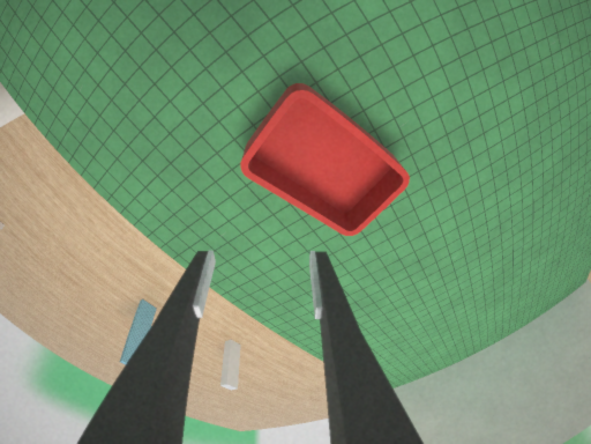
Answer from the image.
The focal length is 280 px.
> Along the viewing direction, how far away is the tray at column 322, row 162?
0.261 metres
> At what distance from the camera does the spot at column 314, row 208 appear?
0.259 metres
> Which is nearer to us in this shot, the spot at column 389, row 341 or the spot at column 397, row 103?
the spot at column 397, row 103
